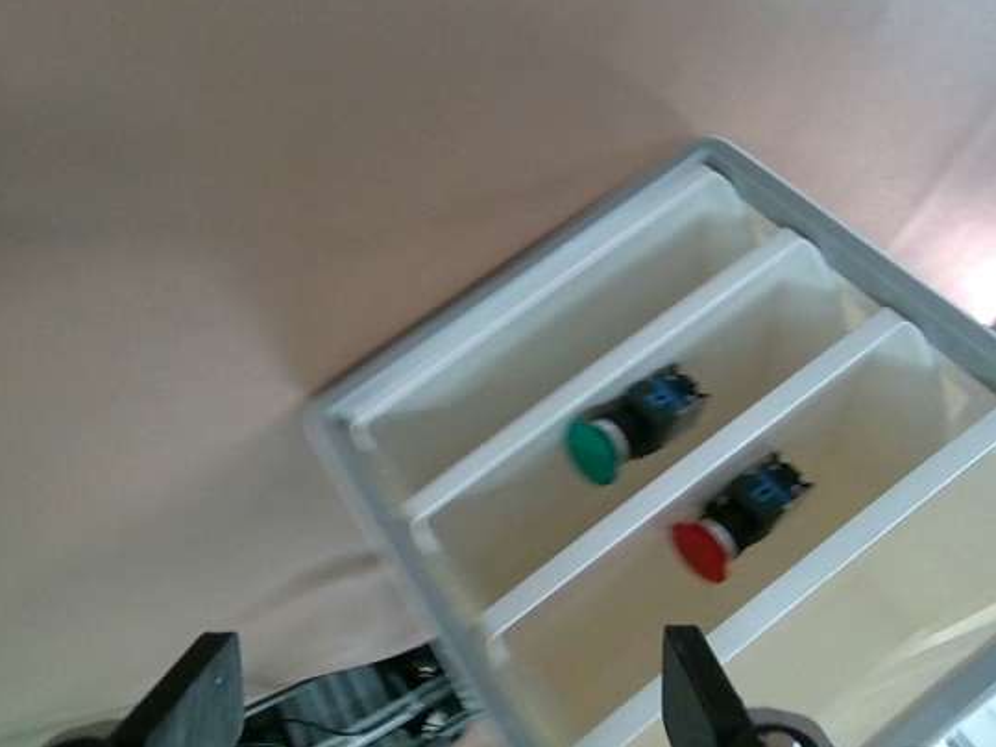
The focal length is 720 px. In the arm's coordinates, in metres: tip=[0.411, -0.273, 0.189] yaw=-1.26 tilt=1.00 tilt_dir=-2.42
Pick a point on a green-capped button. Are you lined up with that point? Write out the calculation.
Green-capped button: pixel (627, 431)
Going straight down, the gripper lands at: (189, 180)
Offset right in the image ~ 0.129 m
Offset up in the image ~ -0.129 m
Image right, in the arm's axes = (cos(yaw), sin(yaw)) = (cos(-1.26), sin(-1.26)) = (0.306, -0.952)
Image up, in the arm's axes = (-sin(yaw), cos(yaw)) = (0.952, 0.306)
Move = offset right * image right + offset up * image up = 0.129 * (0.306, -0.952) + (-0.129) * (0.952, 0.306) = (-0.083, -0.162) m
Target = tip + move = (0.411, -0.273) + (-0.083, -0.162) = (0.328, -0.435) m
Distance to move = sqrt((-0.083)**2 + (-0.162)**2) = 0.182 m
Lined up (within 0.02 m)? 0.182 >= 0.02, so no
